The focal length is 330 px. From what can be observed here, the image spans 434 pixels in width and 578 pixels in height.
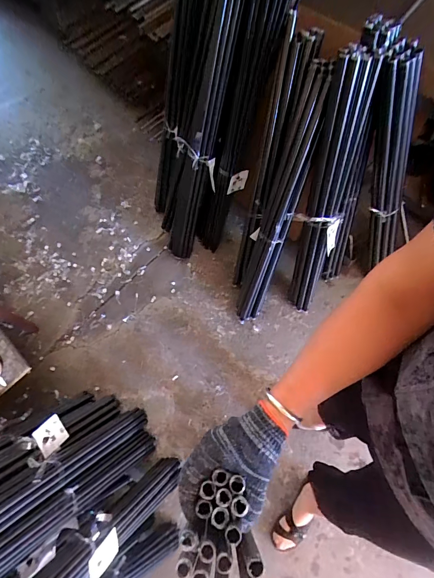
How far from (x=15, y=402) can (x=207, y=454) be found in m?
1.05

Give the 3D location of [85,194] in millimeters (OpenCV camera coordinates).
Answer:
(-609, -439, 1510)

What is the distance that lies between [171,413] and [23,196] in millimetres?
1190

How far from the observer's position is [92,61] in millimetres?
1534

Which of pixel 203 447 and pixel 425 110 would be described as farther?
pixel 425 110

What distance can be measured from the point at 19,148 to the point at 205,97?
122.7 centimetres

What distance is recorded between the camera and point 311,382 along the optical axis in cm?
37.4

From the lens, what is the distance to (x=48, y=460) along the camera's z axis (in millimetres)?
845

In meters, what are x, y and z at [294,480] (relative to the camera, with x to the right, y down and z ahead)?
(0.267, 0.657, 1.115)

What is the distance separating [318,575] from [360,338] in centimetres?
107.3

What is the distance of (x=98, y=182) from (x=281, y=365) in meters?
1.16

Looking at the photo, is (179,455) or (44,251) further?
(44,251)

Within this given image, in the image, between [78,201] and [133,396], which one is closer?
[133,396]

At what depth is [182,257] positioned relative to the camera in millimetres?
1460

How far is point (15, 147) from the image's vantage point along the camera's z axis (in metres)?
1.61

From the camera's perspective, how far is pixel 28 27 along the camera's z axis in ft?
5.14

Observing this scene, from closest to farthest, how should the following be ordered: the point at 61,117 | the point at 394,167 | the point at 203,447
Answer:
the point at 203,447
the point at 394,167
the point at 61,117

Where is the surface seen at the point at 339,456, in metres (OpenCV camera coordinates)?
(0.425, 0.580, 1.125)

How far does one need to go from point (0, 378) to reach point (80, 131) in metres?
1.14

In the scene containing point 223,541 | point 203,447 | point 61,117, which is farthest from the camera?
point 61,117

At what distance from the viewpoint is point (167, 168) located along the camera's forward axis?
4.181 feet

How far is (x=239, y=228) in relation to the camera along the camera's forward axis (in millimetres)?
1435

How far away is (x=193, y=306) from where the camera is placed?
1341 mm
